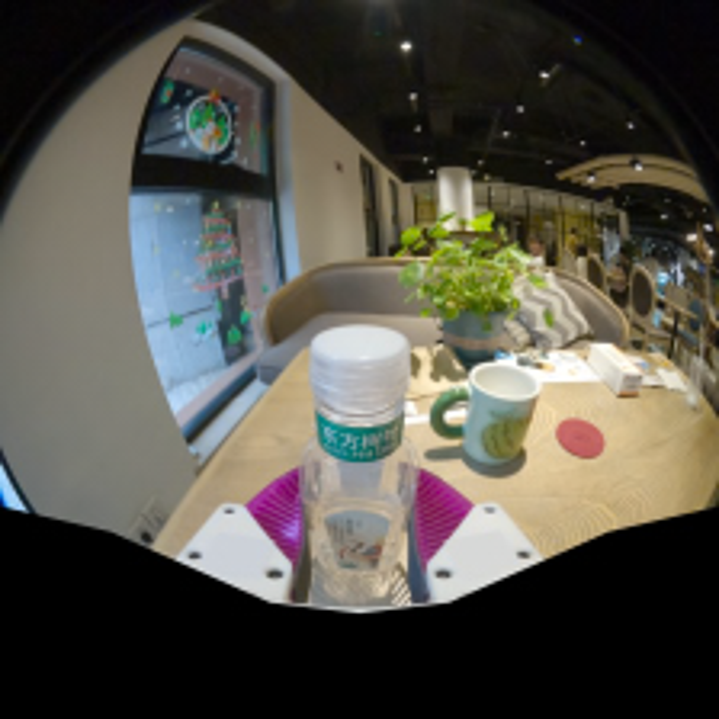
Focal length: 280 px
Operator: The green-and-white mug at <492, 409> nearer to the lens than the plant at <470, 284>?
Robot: yes
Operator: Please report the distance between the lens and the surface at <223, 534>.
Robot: Approximately 75 millimetres.
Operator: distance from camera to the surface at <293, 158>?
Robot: Its depth is about 1463 millimetres.
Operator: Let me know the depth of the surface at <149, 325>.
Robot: It's 772 millimetres away.
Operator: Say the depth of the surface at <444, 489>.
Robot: Close to 113 millimetres.
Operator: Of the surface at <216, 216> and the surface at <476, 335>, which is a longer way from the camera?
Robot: The surface at <216, 216> is further away.
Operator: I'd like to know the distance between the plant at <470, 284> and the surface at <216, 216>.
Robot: Estimated: 1201 millimetres.
